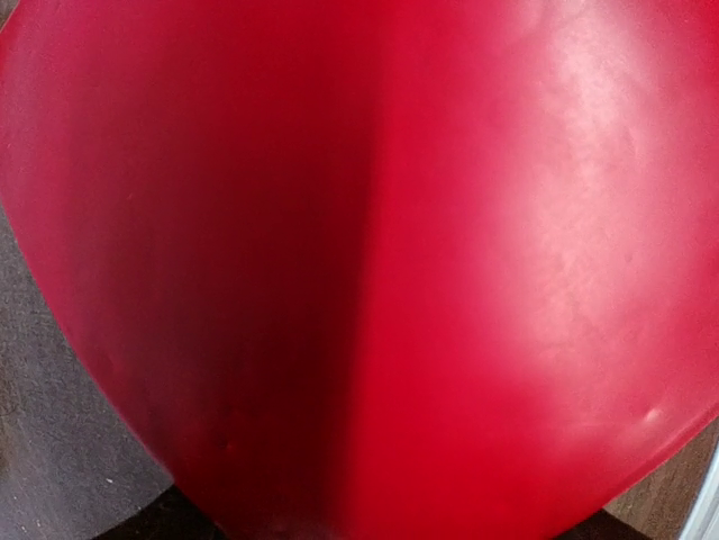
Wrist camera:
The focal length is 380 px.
> I want to know how far pixel column 72, row 434 is from the camera. (Unit: mm) Tell me briefly.
Maybe 147 millimetres.
> I want to know how far pixel column 123, row 480 is from the camera. (Unit: mm) Tell me briefly.
Maybe 145 millimetres.
> I want to know how far pixel column 658, row 521 is from the camera. (Unit: mm) Tell me briefly.
Maybe 112 millimetres.
> I want to know how far pixel column 651, row 505 is from the camera. (Unit: mm) Tell me briefly.
Maybe 112 millimetres.
> I want to know how far pixel column 89, row 482 is from the camera. (Unit: mm) Tell me briefly.
Maybe 151 millimetres.
> I want to know how far pixel column 56, row 340 is from the camera. (Unit: mm) Tell me briefly.
Maybe 141 millimetres.
> I want to know how far pixel column 75, row 386 is from the camera. (Unit: mm) Answer in a sentence.
Its depth is about 142 millimetres.
